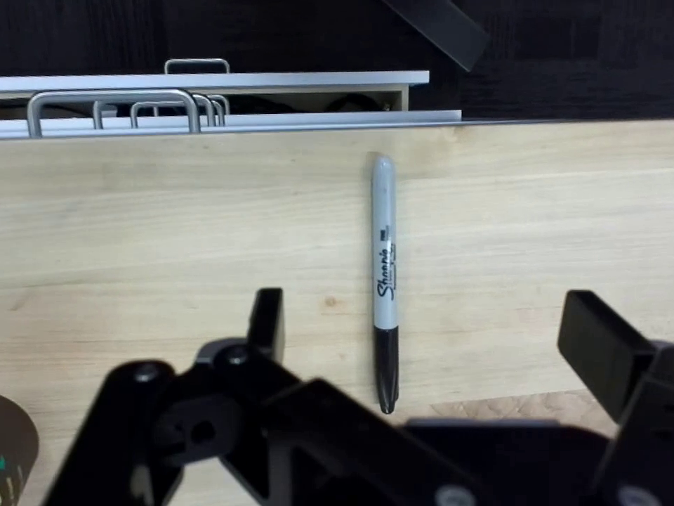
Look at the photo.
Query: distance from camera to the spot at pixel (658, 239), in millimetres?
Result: 286 mm
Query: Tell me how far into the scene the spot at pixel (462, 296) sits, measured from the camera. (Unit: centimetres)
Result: 27.7 cm
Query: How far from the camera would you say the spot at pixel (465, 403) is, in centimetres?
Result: 29.4 cm
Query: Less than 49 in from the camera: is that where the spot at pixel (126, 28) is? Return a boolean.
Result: True
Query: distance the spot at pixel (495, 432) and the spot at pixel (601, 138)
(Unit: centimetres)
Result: 22.0 cm
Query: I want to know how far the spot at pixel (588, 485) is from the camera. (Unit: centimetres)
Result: 8.0 cm
